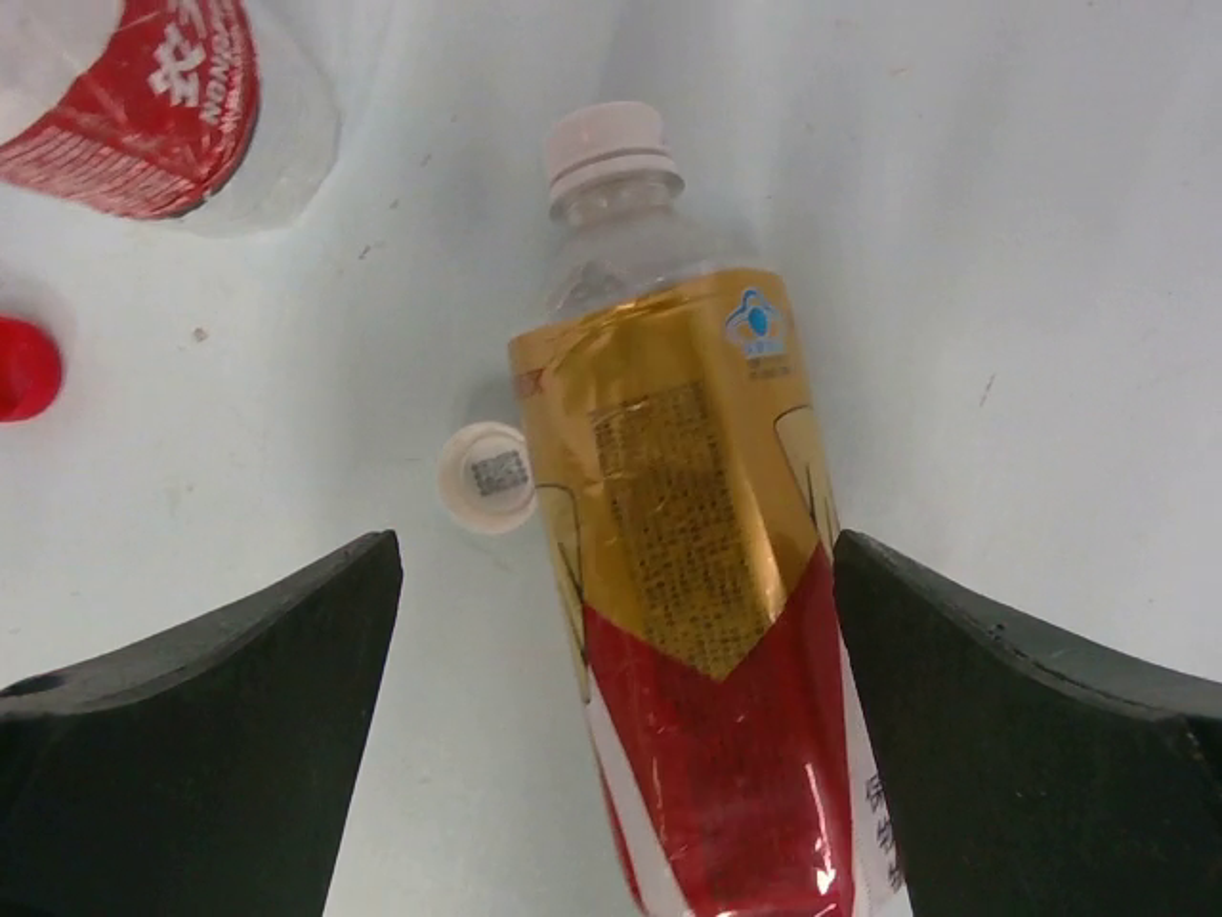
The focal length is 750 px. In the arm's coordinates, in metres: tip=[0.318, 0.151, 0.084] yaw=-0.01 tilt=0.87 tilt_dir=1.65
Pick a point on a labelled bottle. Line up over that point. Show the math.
Labelled bottle: pixel (676, 453)
Spot straight below the gripper: (613, 547)
Gap right in the image ≈ 0.013 m
Gap up in the image ≈ 0.019 m
Image right, in the arm's axes = (cos(yaw), sin(yaw)) = (cos(-0.01), sin(-0.01)) = (1.000, -0.010)
Image up, in the arm's axes = (-sin(yaw), cos(yaw)) = (0.010, 1.000)
Move = gap right * image right + gap up * image up = 0.013 * (1.000, -0.010) + 0.019 * (0.010, 1.000) = (0.013, 0.019) m
Target = tip + move = (0.318, 0.151) + (0.013, 0.019) = (0.331, 0.170) m
Length of the move = sqrt(0.013^2 + 0.019^2) = 0.023 m
Lined up before the move (within 0.02 m)? 0.023 >= 0.02, so no
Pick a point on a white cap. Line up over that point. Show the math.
White cap: pixel (485, 482)
Spot straight below the gripper: (613, 547)
Gap right in the image ≈ -0.044 m
Gap up in the image ≈ 0.010 m
Image right, in the arm's axes = (cos(yaw), sin(yaw)) = (cos(-0.01), sin(-0.01)) = (1.000, -0.010)
Image up, in the arm's axes = (-sin(yaw), cos(yaw)) = (0.010, 1.000)
Move = gap right * image right + gap up * image up = -0.044 * (1.000, -0.010) + 0.010 * (0.010, 1.000) = (-0.044, 0.010) m
Target = tip + move = (0.318, 0.151) + (-0.044, 0.010) = (0.274, 0.161) m
Length of the move = sqrt((-0.044)^2 + 0.010^2) = 0.045 m
Lined up before the move (within 0.02 m)? 0.045 >= 0.02, so no
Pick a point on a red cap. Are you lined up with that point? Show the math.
Red cap: pixel (31, 367)
Spot straight below the gripper: (613, 547)
Gap right in the image ≈ -0.180 m
Gap up in the image ≈ 0.044 m
Image right, in the arm's axes = (cos(yaw), sin(yaw)) = (cos(-0.01), sin(-0.01)) = (1.000, -0.010)
Image up, in the arm's axes = (-sin(yaw), cos(yaw)) = (0.010, 1.000)
Move = gap right * image right + gap up * image up = -0.180 * (1.000, -0.010) + 0.044 * (0.010, 1.000) = (-0.180, 0.046) m
Target = tip + move = (0.318, 0.151) + (-0.180, 0.046) = (0.138, 0.197) m
Length of the move = sqrt((-0.180)^2 + 0.046^2) = 0.186 m
Lined up (within 0.02 m)? 0.186 >= 0.02, so no
